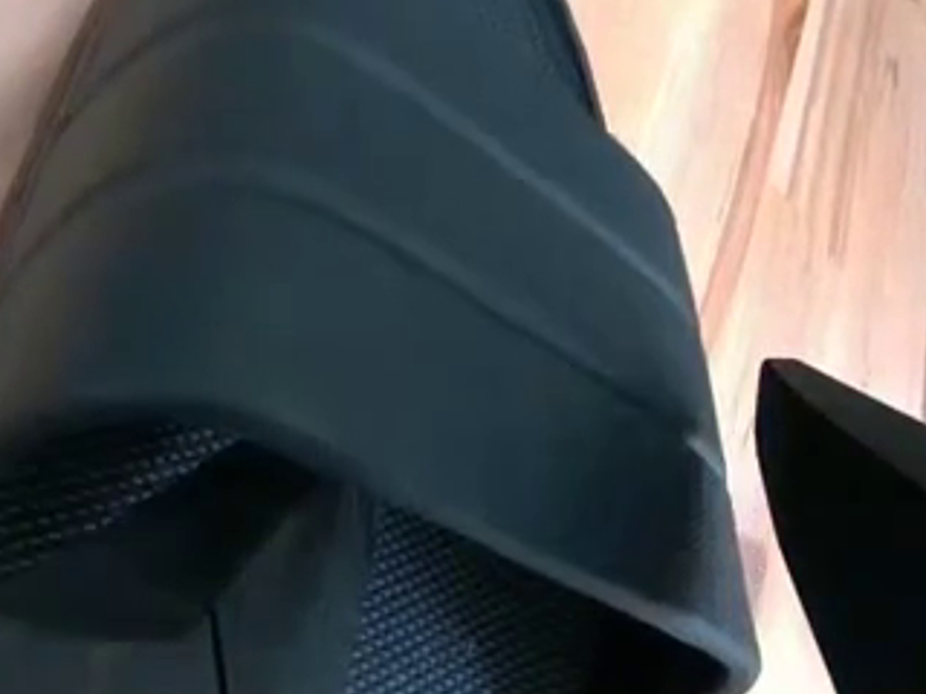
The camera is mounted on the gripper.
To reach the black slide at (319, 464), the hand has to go left.
